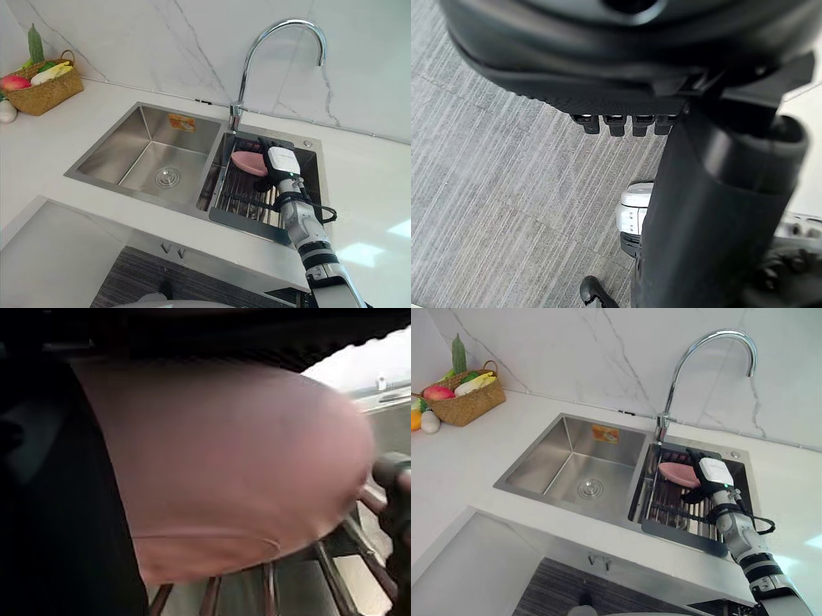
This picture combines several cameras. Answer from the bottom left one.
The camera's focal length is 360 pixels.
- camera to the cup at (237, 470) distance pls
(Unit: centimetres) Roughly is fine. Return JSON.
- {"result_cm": 11}
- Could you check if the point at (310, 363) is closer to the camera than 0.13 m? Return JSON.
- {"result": true}
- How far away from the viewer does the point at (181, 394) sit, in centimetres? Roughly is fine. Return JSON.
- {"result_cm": 9}
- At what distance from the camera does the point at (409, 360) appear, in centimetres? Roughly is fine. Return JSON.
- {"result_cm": 37}
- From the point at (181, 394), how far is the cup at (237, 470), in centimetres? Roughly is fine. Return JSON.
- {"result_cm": 3}
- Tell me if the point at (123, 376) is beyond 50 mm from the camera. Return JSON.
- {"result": true}
